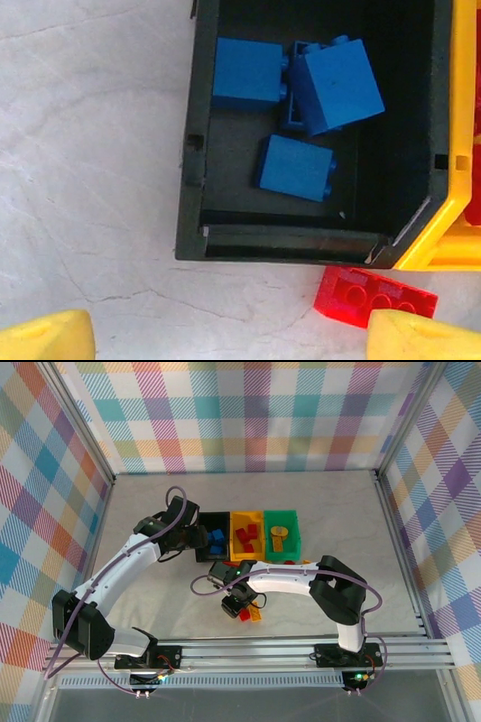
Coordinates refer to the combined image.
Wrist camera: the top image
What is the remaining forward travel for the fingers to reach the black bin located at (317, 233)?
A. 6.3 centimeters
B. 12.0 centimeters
B
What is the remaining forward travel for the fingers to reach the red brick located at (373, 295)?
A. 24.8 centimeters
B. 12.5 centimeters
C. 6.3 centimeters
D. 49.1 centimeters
B
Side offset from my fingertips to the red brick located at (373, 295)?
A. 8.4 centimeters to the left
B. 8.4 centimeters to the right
B
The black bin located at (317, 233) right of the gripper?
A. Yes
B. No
A
